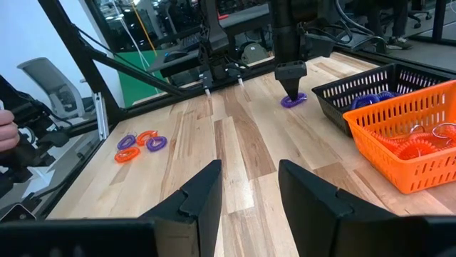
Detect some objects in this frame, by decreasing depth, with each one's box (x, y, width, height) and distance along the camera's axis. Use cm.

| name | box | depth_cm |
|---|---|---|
| gray mesh office chair | [17, 57, 77, 62] | 249.8 |
| purple spiral coil | [117, 135, 18, 15] | 56.4 |
| orange spiral coil | [136, 131, 22, 15] | 56.1 |
| purple spiral coil | [145, 136, 22, 16] | 51.8 |
| orange spiral coil | [115, 147, 25, 16] | 50.7 |
| black plastic basket | [312, 64, 139, 72] | 40.7 |
| purple spiral coil | [351, 94, 29, 16] | 36.5 |
| orange plastic basket | [343, 81, 113, 112] | 30.4 |
| orange spiral coil | [371, 132, 28, 20] | 27.5 |
| orange spiral coil | [408, 132, 27, 9] | 27.4 |
| orange spiral coil | [394, 139, 44, 21] | 26.0 |

